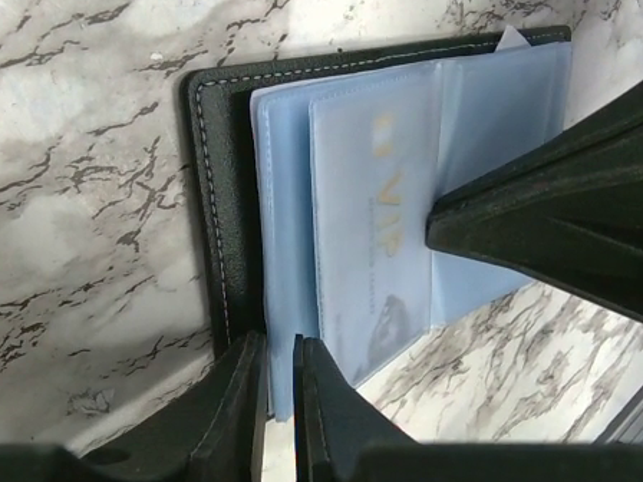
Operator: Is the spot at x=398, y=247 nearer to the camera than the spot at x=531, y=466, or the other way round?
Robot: The spot at x=531, y=466.
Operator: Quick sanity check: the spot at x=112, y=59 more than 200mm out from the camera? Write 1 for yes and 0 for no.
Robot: 0
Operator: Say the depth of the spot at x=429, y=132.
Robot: 174mm.
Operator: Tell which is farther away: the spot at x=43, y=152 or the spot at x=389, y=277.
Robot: The spot at x=389, y=277.
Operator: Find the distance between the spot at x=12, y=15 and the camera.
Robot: 103mm.
